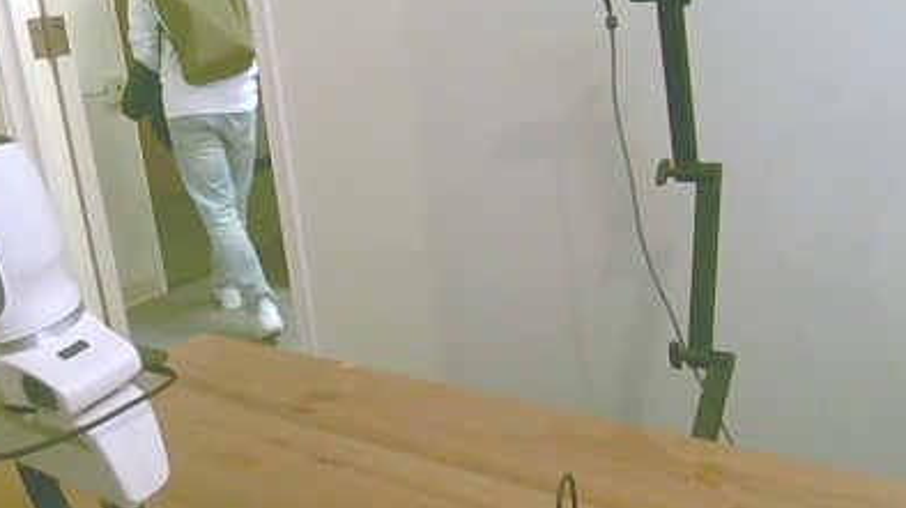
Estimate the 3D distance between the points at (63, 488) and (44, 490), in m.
0.017
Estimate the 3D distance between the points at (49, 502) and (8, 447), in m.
0.057
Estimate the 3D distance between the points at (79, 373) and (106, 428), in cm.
4.0
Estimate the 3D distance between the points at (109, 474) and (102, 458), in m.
0.012
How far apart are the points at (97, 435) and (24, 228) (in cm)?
14.2
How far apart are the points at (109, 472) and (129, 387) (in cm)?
5.7
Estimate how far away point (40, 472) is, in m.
0.697
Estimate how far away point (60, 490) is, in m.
0.713
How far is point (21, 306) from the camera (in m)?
0.589
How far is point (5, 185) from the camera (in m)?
0.572
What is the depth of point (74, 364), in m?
0.588
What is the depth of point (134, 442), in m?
0.593
